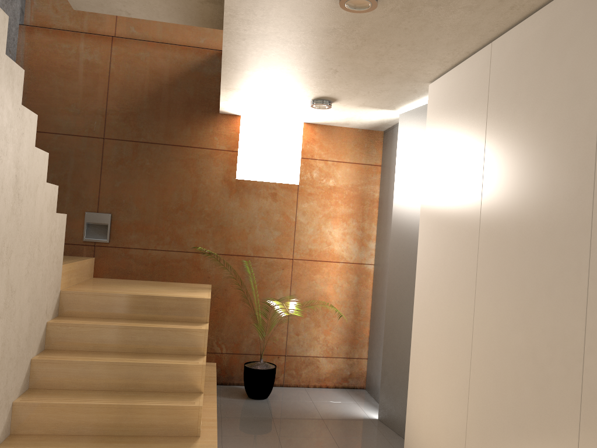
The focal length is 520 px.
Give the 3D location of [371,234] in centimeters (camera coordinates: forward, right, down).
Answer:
(506, 72, 10)

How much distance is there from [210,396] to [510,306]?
2354 millimetres

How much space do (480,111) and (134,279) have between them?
10.9 ft

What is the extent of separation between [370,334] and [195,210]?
205cm

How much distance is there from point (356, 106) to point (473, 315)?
2.17 m

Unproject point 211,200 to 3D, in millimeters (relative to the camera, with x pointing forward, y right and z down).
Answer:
(4815, -806, -214)

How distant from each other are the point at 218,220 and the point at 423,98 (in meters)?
2.14

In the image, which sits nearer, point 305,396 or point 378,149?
point 305,396

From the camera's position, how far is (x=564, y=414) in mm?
1934

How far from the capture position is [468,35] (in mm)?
2668

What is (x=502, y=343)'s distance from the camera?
2.38 metres

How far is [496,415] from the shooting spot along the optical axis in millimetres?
2379

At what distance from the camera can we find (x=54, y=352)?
3353 mm

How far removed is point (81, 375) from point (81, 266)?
1.23 m

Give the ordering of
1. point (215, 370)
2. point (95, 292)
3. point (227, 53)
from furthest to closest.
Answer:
point (215, 370)
point (95, 292)
point (227, 53)

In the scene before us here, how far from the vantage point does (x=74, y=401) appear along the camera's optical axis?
2.99 m

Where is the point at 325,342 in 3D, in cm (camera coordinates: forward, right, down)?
(497, 25, 114)

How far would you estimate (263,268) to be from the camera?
4.88m

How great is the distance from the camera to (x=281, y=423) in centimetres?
395

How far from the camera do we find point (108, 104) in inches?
184

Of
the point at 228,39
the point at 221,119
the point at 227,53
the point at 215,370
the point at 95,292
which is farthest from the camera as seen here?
the point at 221,119

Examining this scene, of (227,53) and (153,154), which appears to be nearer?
(227,53)

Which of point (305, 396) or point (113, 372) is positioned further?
point (305, 396)
